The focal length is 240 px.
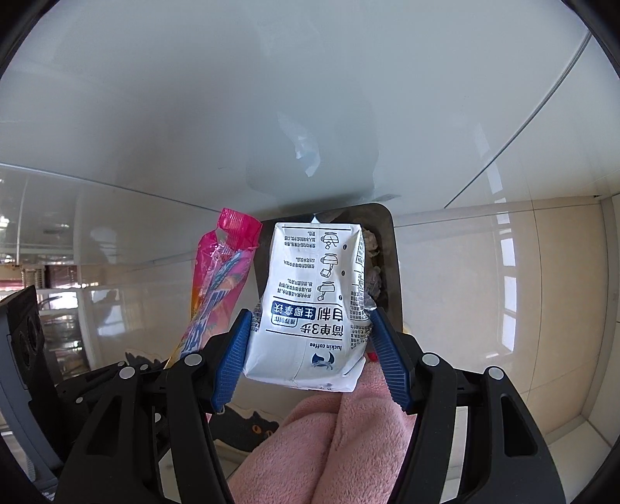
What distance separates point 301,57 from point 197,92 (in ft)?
0.18

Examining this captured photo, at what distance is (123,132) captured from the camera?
0.324ft

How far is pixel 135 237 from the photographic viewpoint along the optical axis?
1.281ft

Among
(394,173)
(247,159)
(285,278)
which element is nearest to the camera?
(285,278)

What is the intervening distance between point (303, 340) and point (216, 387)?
47mm

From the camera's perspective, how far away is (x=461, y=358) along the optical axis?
52.0 cm

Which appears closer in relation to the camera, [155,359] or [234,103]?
[234,103]

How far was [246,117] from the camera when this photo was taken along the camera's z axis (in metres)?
0.12

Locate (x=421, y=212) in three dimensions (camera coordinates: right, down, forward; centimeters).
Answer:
(28.1, -10.6, 54.9)

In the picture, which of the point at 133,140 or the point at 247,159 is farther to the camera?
the point at 247,159

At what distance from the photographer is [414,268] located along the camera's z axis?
56.6cm

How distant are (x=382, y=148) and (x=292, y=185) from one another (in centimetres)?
11.3

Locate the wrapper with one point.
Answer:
(221, 272)

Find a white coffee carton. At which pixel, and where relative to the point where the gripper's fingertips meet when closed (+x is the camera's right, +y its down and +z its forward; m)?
[314,279], offset (0.001, -0.024, -0.011)

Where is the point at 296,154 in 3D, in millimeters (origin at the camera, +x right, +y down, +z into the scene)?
(-11, -84, 188)

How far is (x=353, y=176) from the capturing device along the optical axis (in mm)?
256

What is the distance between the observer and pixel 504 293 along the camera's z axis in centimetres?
48.3

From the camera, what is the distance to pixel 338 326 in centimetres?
10.6

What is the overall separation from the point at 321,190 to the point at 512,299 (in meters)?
0.61
